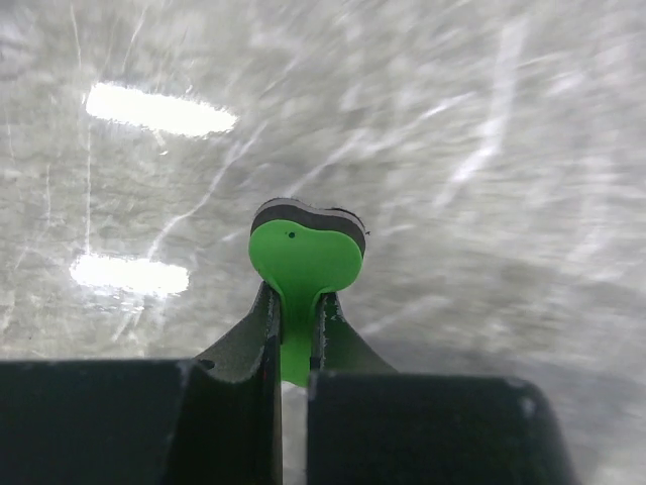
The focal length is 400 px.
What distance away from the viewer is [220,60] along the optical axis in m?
0.253

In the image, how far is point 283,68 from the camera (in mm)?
263

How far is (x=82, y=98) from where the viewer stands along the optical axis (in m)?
0.239

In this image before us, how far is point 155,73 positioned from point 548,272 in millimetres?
356

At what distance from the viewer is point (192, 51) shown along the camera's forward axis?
248 millimetres

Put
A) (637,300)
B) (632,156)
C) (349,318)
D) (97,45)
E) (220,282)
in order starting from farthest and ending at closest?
(637,300), (632,156), (349,318), (220,282), (97,45)

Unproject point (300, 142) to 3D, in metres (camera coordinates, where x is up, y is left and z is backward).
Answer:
(0.072, 0.015, -0.277)

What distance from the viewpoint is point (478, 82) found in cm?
29.9

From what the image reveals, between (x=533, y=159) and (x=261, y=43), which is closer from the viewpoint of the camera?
(x=261, y=43)

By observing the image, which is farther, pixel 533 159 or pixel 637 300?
pixel 637 300

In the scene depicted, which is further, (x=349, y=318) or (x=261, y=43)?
(x=349, y=318)

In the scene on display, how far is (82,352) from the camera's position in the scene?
0.275 meters

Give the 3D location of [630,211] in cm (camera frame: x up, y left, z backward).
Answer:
(3.1, -28.9, -36.5)

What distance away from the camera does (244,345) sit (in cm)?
9.1

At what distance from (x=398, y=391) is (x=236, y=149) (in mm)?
254

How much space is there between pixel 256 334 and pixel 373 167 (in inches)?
8.62

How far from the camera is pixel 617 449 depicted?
442mm

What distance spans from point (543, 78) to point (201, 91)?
26.3 centimetres

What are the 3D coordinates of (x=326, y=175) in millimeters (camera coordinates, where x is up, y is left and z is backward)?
(51, -4, -287)

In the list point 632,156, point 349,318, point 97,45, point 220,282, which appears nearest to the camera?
point 97,45

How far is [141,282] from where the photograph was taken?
10.76 inches

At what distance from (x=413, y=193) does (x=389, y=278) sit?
0.230ft

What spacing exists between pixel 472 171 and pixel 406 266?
0.304 feet
